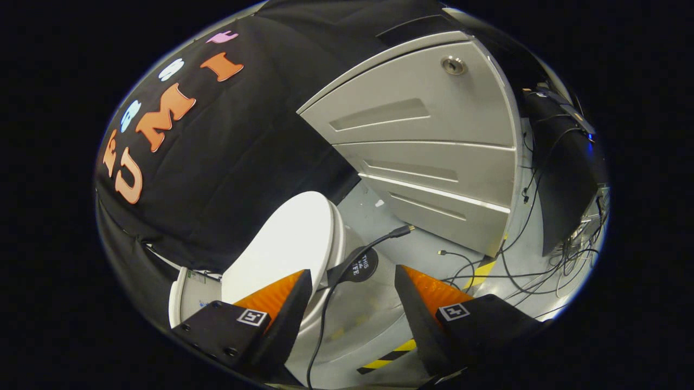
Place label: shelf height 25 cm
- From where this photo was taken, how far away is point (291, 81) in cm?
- 75.3 cm
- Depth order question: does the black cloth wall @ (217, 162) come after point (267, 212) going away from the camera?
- no
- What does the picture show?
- A gripper with two black and orange fingers faces a white round-topped object, a grey drawer cabinet, loose cables and a black cloth with colourful letters.
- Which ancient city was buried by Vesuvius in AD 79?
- Pompeii
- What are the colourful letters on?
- The black cloth
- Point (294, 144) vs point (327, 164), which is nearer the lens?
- point (294, 144)
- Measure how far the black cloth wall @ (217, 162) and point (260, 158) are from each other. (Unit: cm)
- 26.3 cm
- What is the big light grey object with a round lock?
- It is a cabinet with drawers.
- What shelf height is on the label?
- 25 cm
